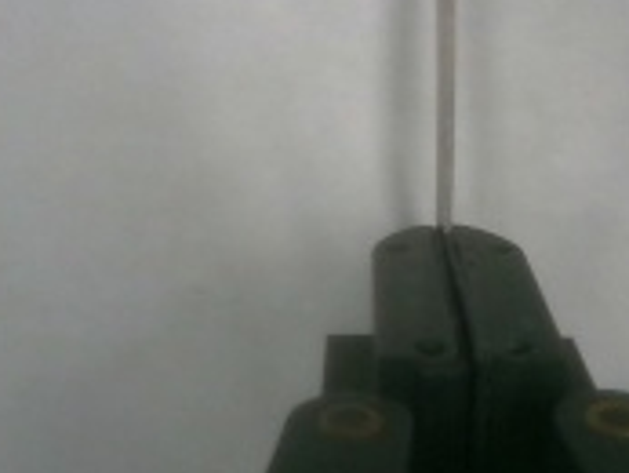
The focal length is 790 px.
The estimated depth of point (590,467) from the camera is 0.06m.
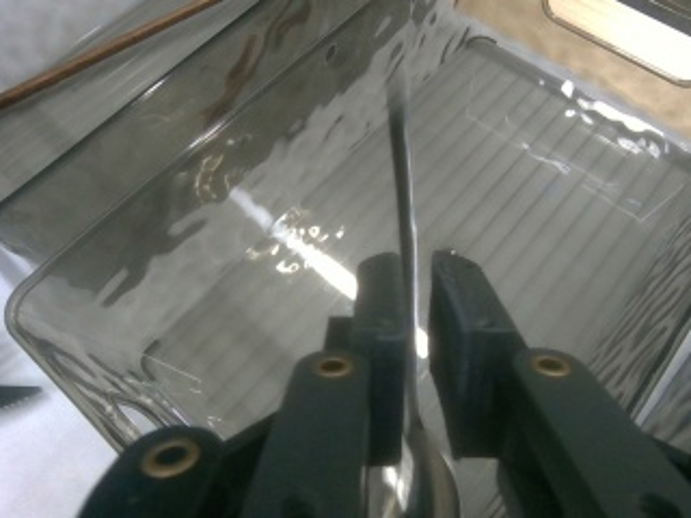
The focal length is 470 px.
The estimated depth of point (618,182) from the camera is 0.23m.
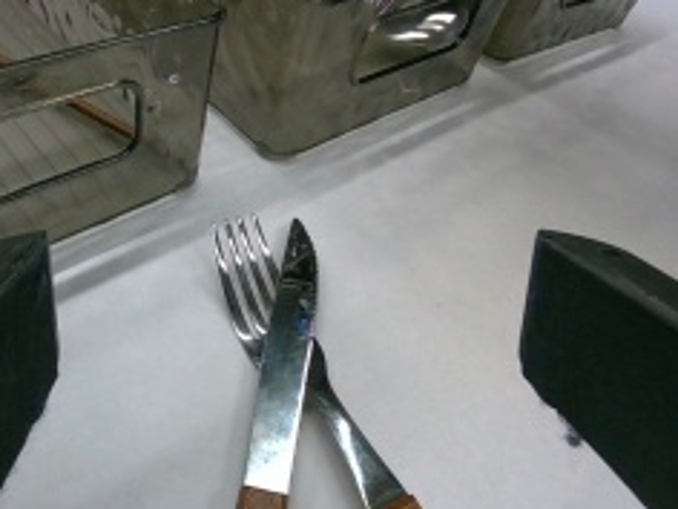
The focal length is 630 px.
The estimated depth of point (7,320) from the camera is 0.07m.
